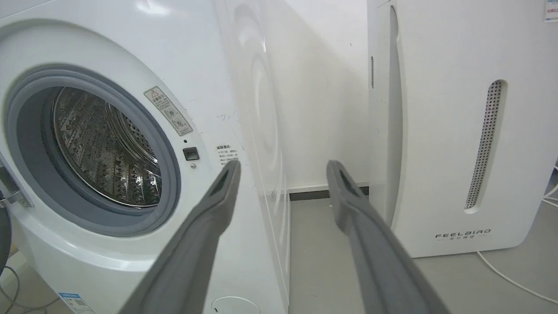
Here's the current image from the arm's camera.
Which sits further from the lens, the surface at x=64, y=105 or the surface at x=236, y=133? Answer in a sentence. Of the surface at x=236, y=133 and the surface at x=64, y=105, the one sitting further away is the surface at x=64, y=105.
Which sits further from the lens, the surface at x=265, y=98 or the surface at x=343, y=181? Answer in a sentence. Of the surface at x=343, y=181 and the surface at x=265, y=98, the one sitting further away is the surface at x=265, y=98.
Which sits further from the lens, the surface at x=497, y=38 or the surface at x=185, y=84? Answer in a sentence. Of the surface at x=185, y=84 and the surface at x=497, y=38, the one sitting further away is the surface at x=497, y=38.
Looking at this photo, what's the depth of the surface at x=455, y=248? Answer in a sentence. The depth of the surface at x=455, y=248 is 60.7 cm.
